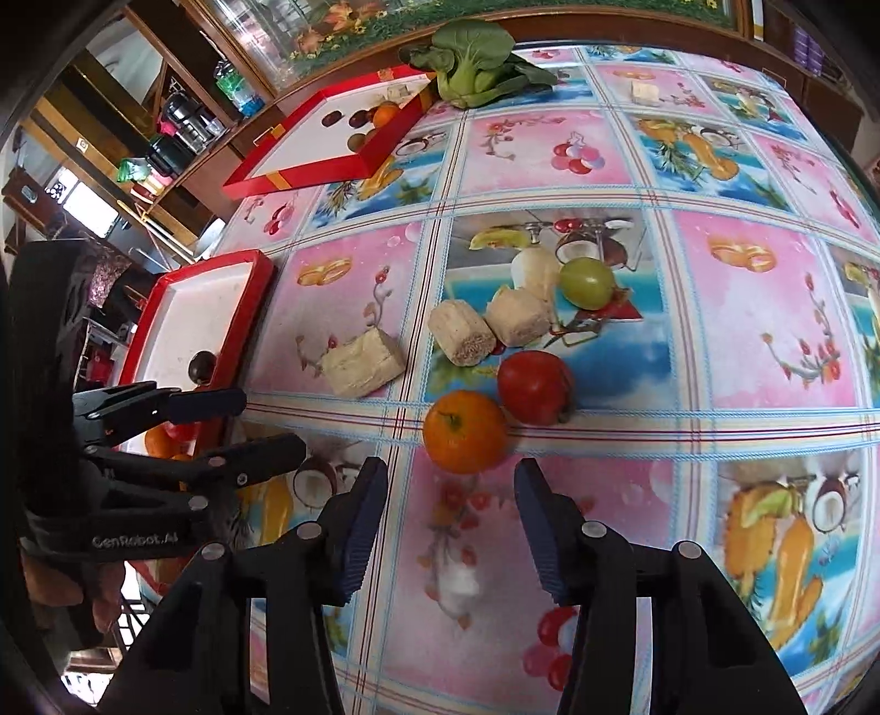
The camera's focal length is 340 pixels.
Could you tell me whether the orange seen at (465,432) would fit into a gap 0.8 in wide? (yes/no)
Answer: No.
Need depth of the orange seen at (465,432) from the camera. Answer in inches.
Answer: Approx. 5.0 in.
